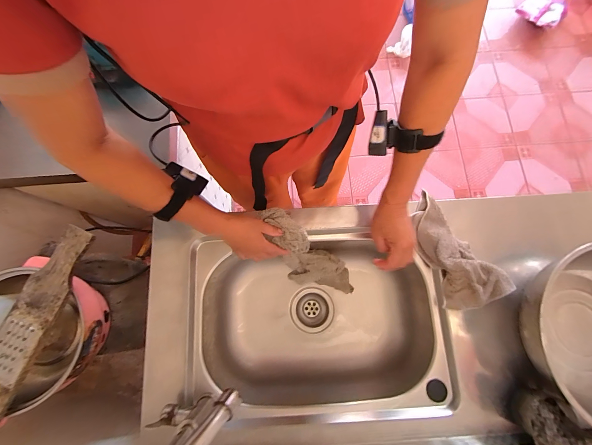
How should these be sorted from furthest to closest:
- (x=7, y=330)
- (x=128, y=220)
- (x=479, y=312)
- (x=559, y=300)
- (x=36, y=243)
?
1. (x=128, y=220)
2. (x=36, y=243)
3. (x=479, y=312)
4. (x=559, y=300)
5. (x=7, y=330)

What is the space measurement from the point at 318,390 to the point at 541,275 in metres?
0.515

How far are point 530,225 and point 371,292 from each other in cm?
36.8

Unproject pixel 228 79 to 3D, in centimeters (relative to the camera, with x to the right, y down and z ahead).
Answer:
(-5.6, -11.8, 21.7)

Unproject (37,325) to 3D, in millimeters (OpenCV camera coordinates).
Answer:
(-439, 174, 446)

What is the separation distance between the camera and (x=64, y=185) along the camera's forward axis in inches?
24.35

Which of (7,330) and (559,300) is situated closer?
(7,330)

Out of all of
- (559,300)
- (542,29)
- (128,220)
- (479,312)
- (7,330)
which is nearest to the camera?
(7,330)

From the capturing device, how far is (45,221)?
2.527 feet

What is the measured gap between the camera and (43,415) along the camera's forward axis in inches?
32.68

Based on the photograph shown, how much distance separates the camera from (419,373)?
574 millimetres

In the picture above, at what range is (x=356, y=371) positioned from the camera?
63.5cm

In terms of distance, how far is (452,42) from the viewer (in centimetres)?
30.9

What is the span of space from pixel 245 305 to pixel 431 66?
61.9 cm

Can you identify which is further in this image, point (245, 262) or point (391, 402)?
point (245, 262)

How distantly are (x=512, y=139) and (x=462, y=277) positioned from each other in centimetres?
145.9

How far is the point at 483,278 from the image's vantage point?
514 millimetres

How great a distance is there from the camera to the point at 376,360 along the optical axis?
24.87 inches

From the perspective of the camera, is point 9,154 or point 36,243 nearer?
point 9,154

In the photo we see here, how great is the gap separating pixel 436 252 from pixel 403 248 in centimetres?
12.5

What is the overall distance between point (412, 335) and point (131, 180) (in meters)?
0.636

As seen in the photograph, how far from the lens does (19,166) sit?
2.090ft

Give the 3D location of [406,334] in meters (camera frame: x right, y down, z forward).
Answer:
(0.259, 0.262, 0.617)
